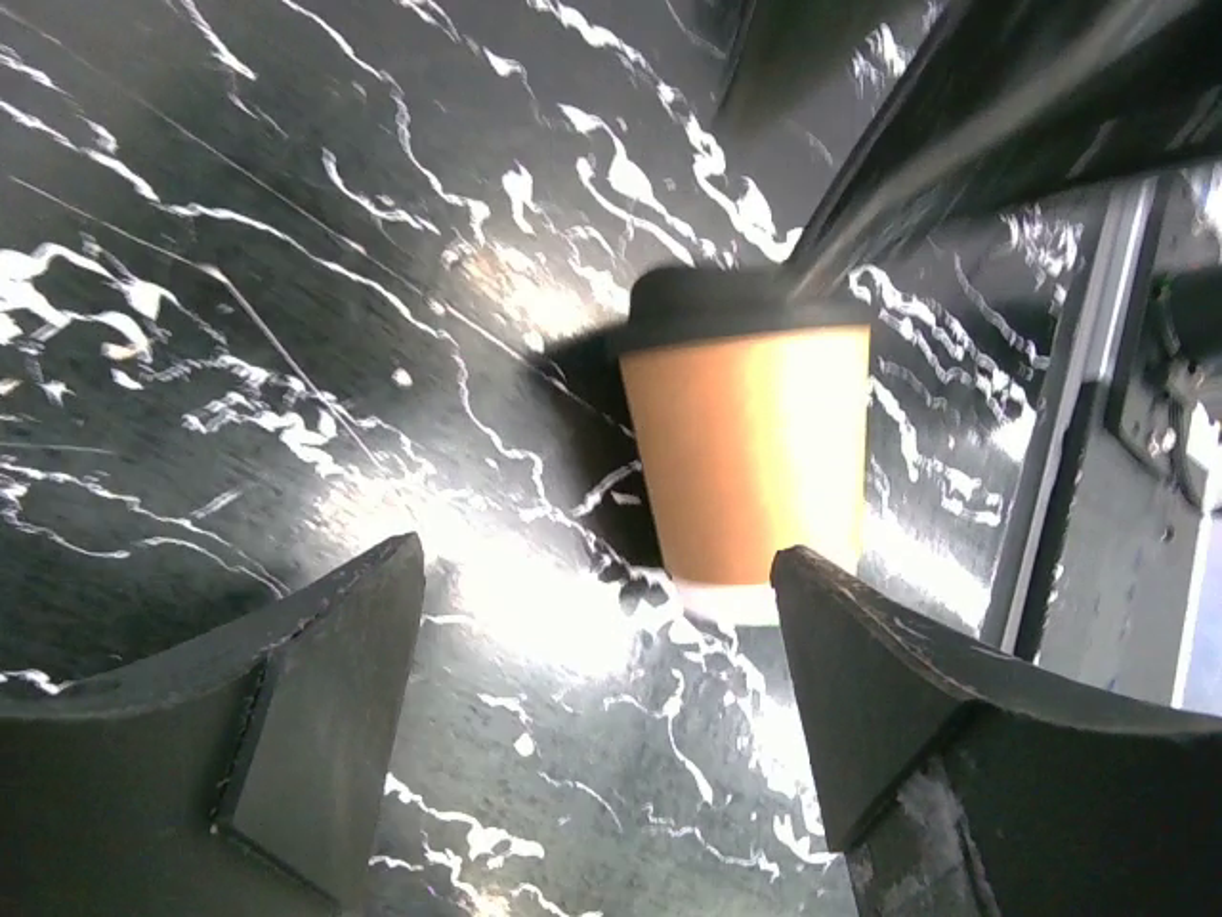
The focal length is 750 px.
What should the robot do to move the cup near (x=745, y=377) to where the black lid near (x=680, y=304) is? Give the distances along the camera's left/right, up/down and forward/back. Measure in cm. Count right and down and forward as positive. [-1.7, -2.2, +0.8]
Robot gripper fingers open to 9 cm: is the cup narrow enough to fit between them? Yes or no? yes
